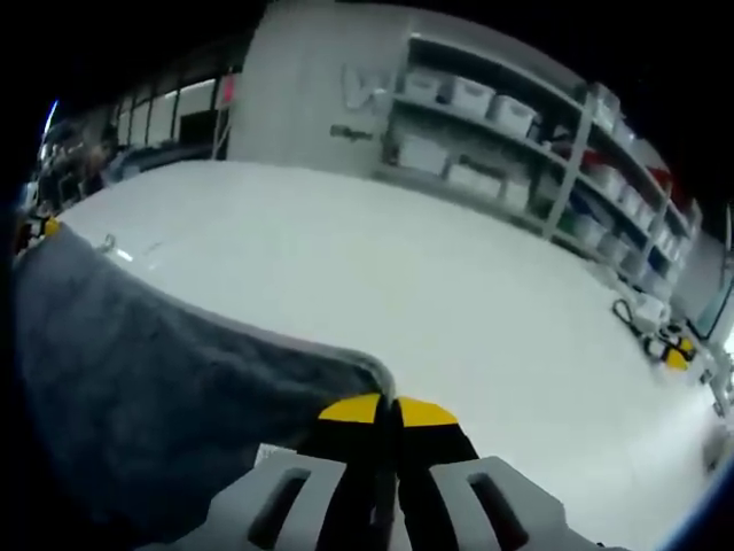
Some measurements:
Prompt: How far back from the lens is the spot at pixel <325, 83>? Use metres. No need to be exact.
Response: It's about 1.69 m away.

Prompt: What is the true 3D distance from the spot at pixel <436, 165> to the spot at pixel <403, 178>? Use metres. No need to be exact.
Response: About 0.43 m.

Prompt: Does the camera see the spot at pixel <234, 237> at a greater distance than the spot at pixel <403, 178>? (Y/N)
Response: N

